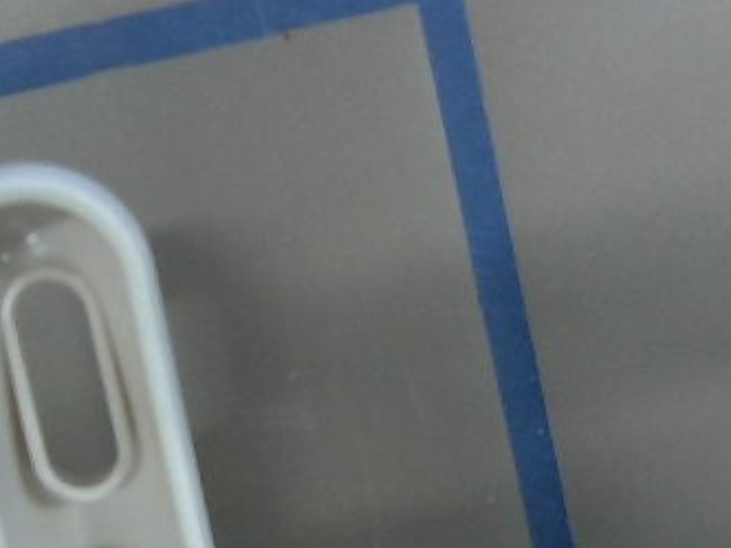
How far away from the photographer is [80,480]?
206 mm

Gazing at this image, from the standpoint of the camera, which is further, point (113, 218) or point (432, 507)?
point (432, 507)

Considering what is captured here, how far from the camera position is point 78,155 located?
206 mm

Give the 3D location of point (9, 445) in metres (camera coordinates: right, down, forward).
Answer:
(-0.073, 0.035, 0.202)

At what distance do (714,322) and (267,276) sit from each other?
103 mm

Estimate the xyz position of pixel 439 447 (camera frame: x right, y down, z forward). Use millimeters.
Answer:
(16, 38, 223)

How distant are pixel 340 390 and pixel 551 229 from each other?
0.191 ft

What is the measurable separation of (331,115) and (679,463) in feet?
0.365

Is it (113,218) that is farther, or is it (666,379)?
(666,379)

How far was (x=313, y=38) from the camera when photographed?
0.708ft

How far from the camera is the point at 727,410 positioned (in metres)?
0.238

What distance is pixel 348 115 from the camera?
0.713 ft

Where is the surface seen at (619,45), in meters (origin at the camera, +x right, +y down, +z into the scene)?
(0.055, -0.049, 0.231)

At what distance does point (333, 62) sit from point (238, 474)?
8.9 cm

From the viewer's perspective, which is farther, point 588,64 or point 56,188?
point 588,64

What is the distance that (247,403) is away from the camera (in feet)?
0.702

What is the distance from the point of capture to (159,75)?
20.9 cm

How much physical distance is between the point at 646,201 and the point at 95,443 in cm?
13.1

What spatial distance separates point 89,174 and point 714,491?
0.514 ft

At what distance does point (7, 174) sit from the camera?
7.80 inches

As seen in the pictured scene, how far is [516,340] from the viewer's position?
22.7cm
